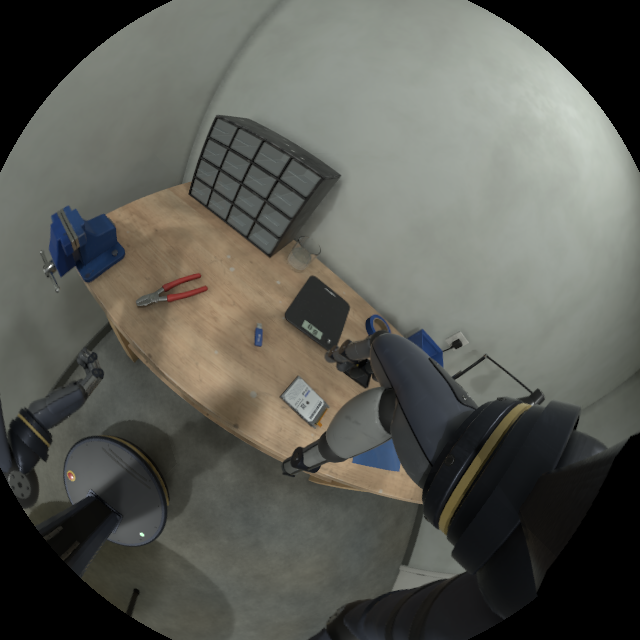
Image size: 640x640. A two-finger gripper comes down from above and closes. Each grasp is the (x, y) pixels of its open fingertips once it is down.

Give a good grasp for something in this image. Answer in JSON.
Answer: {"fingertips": [[296, 418], [317, 390]]}

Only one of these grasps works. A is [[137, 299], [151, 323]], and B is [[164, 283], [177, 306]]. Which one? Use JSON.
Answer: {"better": "B", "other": "off_balance"}

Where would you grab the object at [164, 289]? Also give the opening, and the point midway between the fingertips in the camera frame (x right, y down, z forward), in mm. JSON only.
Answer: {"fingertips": [[171, 277], [184, 306]], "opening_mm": 88, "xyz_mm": [-317, -64, 397]}

